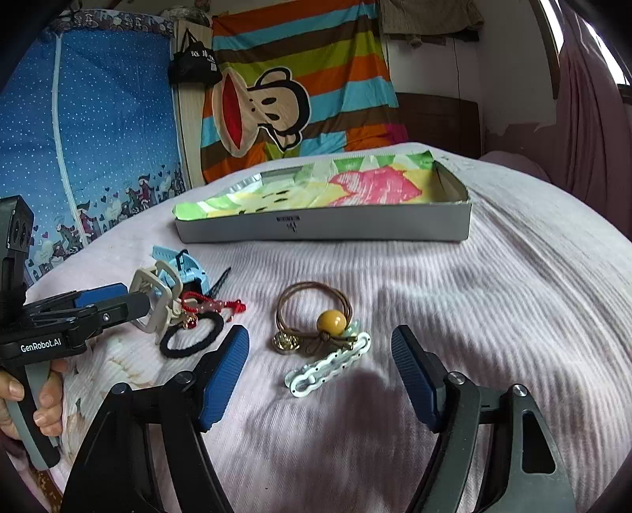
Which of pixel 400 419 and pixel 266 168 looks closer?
pixel 400 419

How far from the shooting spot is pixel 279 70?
4.157 feet

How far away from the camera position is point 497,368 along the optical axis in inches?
3.26

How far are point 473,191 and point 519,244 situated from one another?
151mm

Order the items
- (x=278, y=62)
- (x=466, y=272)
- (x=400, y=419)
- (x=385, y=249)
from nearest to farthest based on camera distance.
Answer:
1. (x=400, y=419)
2. (x=466, y=272)
3. (x=385, y=249)
4. (x=278, y=62)

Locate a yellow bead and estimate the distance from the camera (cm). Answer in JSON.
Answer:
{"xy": [332, 323], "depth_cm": 14.0}

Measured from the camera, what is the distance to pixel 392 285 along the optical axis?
6.68 inches

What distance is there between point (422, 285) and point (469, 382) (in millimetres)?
102

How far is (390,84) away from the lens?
1.250 metres

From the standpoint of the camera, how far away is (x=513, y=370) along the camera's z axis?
7.7 cm

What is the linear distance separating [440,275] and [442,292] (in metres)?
0.022

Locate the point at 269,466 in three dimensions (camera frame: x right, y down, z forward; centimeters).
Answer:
(-2.3, 9.4, 8.3)

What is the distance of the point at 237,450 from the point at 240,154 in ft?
4.914

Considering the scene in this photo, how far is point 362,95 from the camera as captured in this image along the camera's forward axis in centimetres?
124.6

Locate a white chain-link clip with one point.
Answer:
[328,369]

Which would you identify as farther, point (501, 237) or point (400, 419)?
point (501, 237)

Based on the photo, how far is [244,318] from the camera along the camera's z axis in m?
0.177

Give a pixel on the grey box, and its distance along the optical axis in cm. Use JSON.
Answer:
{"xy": [324, 231], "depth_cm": 21.8}

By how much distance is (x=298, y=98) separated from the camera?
1.338 meters

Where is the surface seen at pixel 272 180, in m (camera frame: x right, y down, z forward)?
(-0.090, -0.174, 0.462)
